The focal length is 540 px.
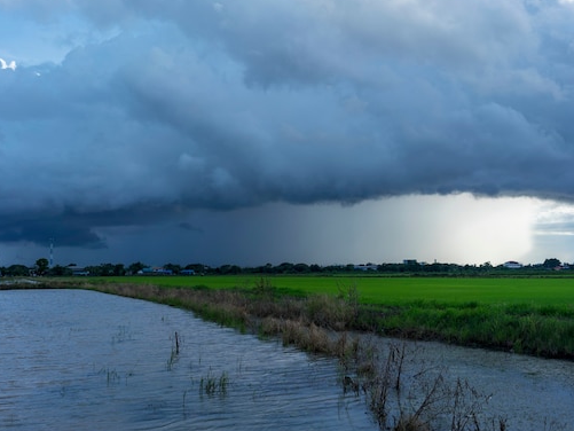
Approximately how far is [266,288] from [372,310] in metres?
11.8

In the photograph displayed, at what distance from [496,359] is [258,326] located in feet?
50.5

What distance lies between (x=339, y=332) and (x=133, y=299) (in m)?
45.5

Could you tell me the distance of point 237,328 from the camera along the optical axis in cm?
3232

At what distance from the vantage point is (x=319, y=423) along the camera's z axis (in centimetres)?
1245

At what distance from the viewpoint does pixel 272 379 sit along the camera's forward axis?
17129mm

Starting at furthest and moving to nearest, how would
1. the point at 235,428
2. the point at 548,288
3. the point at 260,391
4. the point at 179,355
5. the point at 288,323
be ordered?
1. the point at 548,288
2. the point at 288,323
3. the point at 179,355
4. the point at 260,391
5. the point at 235,428

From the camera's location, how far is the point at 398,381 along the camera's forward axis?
14.7 metres

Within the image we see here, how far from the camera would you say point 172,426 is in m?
12.4

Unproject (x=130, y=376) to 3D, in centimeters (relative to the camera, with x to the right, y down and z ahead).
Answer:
(-521, 536, 1825)

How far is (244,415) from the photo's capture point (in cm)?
1318

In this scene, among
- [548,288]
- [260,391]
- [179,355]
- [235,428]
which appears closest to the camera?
[235,428]

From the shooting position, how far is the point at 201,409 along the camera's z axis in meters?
13.7

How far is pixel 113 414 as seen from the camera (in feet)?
44.7

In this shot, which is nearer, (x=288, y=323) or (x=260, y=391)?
(x=260, y=391)

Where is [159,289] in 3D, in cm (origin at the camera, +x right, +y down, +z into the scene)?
(-1743, 1018, 7517)

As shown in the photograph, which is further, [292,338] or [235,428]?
[292,338]

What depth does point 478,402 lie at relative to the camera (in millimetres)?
13816

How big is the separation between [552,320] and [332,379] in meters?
11.6

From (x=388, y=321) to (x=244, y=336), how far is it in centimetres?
757

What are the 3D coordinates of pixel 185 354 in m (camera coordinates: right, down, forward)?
(-4.20, 5.75, 22.57)

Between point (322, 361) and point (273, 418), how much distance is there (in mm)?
7532

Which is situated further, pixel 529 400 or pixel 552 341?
pixel 552 341
